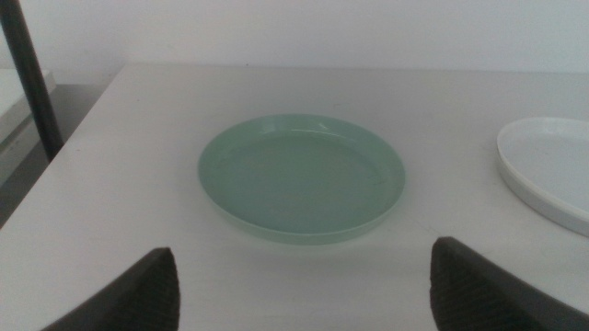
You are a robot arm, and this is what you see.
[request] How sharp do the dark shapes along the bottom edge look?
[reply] They are blurry and out of focus.
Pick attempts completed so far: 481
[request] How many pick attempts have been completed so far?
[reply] 481 pick attempts
[request] Looking at this photo, would you say the point at [240, 63] is nearer to the camera than the point at [192, 262]?
[reply] No.
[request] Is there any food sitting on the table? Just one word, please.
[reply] No
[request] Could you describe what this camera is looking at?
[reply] A pale tabletop holds a muted green round dish near the middle and a white one partly cut off at the right edge. A dark, slanted post stands at the upper left, and two blurry dark gripper tips show along the bottom.
[request] Is the point at [237, 251] nearer to the camera than the point at [289, 115], or the other way round?
[reply] The point at [237, 251] is closer.
